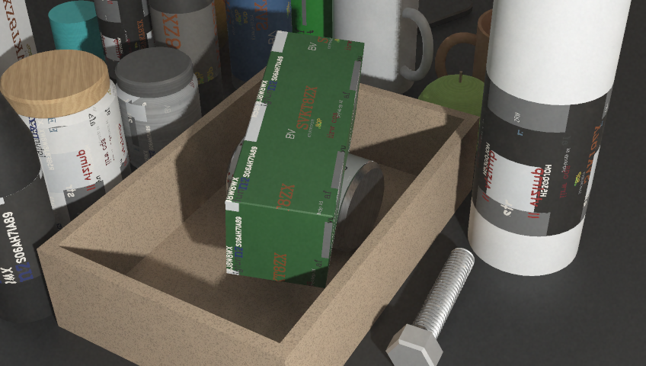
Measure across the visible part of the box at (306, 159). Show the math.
Actual span ≈ 7.1 cm
Endpoints: (241, 148), (344, 166)
Span in the image = √((344 - 241)² + (166 - 148)²) = 105 px
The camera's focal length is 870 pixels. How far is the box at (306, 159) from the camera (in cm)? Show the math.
Depth = focal length · actual span / span in the image = 870 · 7.1 / 105 = 58.8 cm
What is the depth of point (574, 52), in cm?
55.8
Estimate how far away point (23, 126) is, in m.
0.581
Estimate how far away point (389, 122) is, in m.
0.758
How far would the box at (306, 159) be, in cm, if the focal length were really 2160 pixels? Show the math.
Depth = focal length · actual span / span in the image = 2160 · 7.1 / 105 = 146.1 cm
